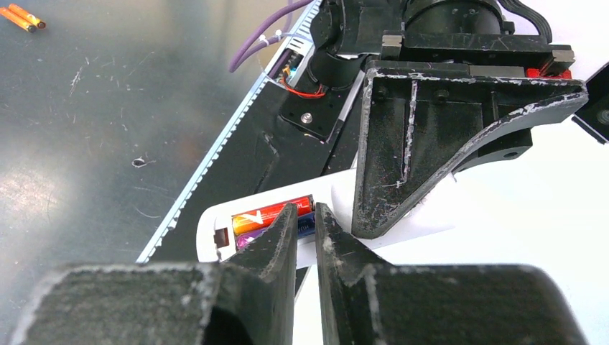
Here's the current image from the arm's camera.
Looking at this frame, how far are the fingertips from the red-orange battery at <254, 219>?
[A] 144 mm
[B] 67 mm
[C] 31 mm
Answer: [C] 31 mm
